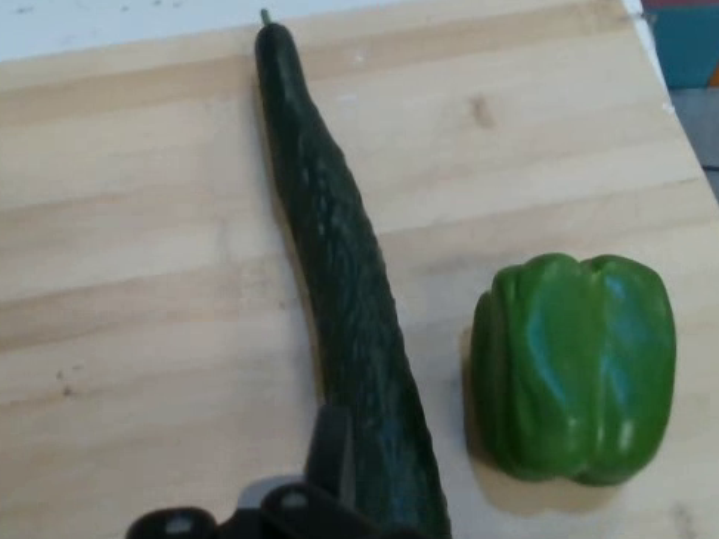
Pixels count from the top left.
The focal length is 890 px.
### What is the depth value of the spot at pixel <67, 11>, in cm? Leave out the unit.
49.7

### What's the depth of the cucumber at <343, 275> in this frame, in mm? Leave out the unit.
364

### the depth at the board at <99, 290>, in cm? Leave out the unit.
39.9

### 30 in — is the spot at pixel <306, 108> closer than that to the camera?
Yes.

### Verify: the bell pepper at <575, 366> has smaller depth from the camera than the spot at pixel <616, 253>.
Yes.

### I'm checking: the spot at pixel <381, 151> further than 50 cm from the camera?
No.

